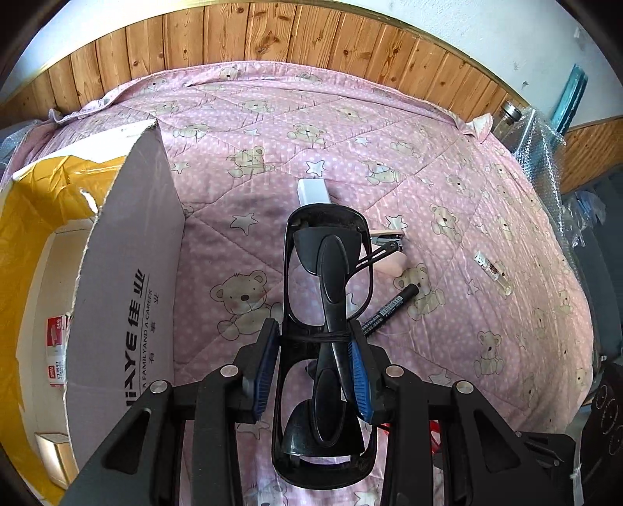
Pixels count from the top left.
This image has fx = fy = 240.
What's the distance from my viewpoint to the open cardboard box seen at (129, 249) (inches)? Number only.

4.2

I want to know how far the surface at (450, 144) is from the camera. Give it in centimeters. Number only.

43.9

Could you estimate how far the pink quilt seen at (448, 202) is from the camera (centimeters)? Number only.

32.0

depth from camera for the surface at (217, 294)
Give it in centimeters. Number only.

19.8

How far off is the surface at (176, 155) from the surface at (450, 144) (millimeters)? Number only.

554

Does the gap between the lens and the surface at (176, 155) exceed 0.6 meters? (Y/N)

N

